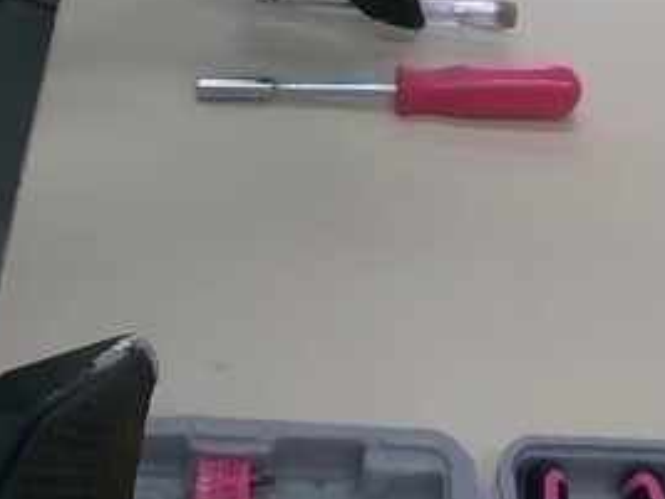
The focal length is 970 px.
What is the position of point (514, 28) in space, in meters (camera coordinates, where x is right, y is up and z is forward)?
(0.093, 0.112, 0.494)

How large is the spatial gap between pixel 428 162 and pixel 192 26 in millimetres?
134

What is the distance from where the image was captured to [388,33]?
47.7 cm

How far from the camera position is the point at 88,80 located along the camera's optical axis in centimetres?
43.4

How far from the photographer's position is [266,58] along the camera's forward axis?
455 mm

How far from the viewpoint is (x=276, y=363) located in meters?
0.338

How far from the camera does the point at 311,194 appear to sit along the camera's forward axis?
1.305 feet

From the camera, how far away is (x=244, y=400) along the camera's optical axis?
1.071 ft

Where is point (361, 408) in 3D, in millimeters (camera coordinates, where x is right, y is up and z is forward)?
(10, -54, 329)

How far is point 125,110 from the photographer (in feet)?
1.389

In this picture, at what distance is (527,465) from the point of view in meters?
0.305

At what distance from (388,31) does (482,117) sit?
73mm

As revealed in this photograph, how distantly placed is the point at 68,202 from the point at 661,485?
242mm

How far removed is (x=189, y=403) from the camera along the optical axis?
32.4cm

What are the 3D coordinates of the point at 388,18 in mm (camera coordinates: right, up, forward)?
(27, 109, 468)

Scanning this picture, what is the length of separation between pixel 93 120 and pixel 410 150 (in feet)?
0.438
